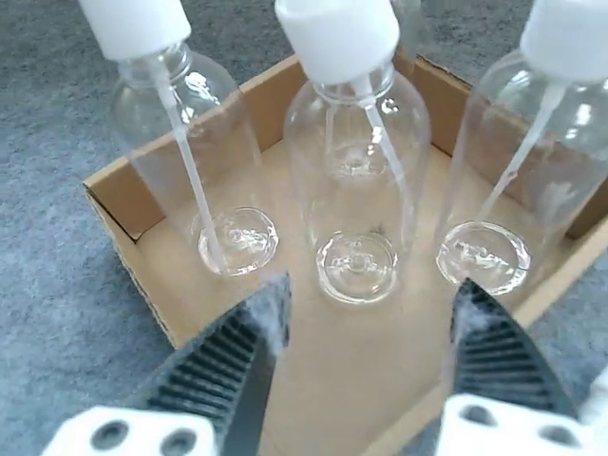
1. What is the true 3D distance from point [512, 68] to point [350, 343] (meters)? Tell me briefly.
Straight line: 0.115 m.
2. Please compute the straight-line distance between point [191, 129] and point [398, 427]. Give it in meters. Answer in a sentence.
That's roughly 0.106 m.
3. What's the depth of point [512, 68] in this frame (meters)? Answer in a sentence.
Its depth is about 0.109 m.
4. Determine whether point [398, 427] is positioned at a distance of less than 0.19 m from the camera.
yes
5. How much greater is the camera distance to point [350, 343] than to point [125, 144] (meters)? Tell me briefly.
0.044 m behind.
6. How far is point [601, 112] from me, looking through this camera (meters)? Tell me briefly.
Close to 0.110 m.
